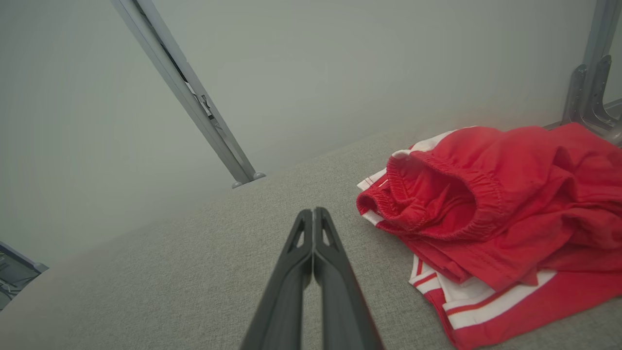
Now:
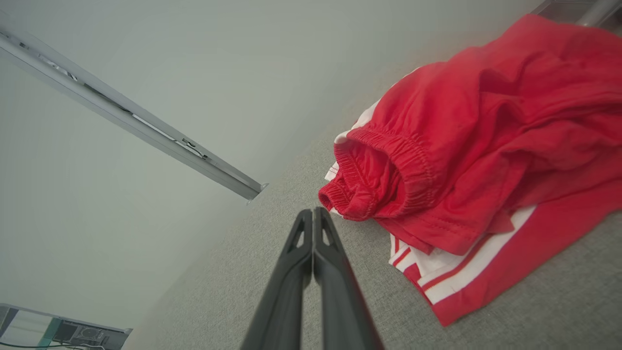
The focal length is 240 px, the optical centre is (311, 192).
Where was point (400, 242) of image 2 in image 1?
[424, 266]
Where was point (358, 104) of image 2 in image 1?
[394, 136]
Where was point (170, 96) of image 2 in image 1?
[211, 49]
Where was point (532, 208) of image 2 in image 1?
[554, 273]
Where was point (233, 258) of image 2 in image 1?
[220, 228]
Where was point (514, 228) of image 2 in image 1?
[538, 284]
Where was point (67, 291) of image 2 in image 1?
out of view
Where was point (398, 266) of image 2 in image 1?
[420, 287]
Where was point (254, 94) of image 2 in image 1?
[290, 85]
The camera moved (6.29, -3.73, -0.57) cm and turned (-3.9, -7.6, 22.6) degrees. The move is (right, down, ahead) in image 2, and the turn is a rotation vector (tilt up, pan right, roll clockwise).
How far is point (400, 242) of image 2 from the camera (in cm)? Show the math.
Same point in image 1: (424, 266)
Lens distortion: small
Without the rotation = (424, 266) rotated by (3.9, 7.6, -22.6) degrees = (482, 196)
Shift in x = 482 − 400 = 82 px
Pixels from centre = 482 − 311 = 171 px
Depth = (focal length × move right − pixels from centre × move ahead) / shift = (240 × 6.29 − 171 × (-0.57)) / 82 = (1509.6 − (-97.47)) / 82 = 1607.07 / 82 = 19.6 cm
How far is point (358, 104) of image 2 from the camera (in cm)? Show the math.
Same point in image 1: (394, 136)
Lens distortion: small
Without the rotation = (394, 136) rotated by (3.9, 7.6, -22.6) degrees = (399, 79)
Shift in x = 399 − 358 = 41 px
Pixels from centre = 399 − 311 = 88 px
Depth = (focal length × move right − pixels from centre × move ahead) / shift = (240 × 6.29 − 88 × (-0.57)) / 41 = (1509.6 − (-50.16)) / 41 = 1559.76 / 41 = 38.0 cm
